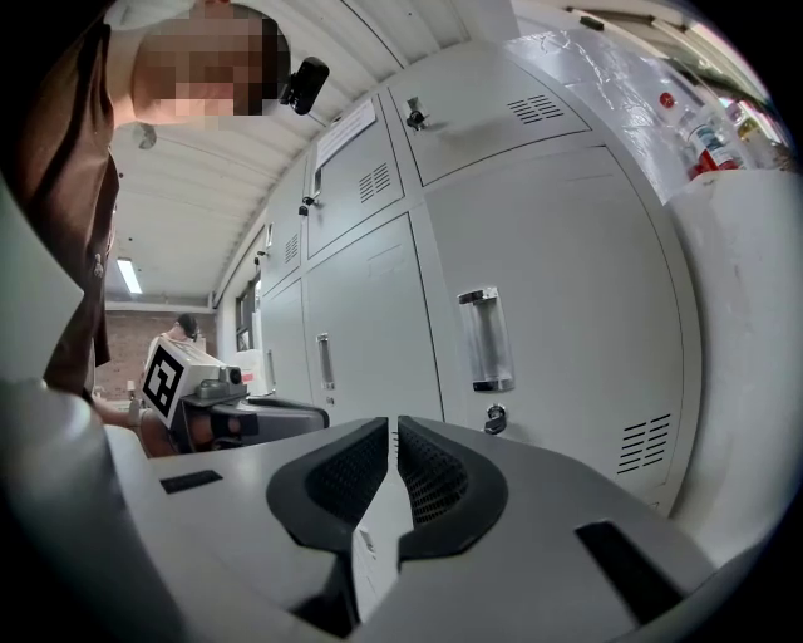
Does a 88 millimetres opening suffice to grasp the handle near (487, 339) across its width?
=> Yes.
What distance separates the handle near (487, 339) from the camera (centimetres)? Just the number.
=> 18.6
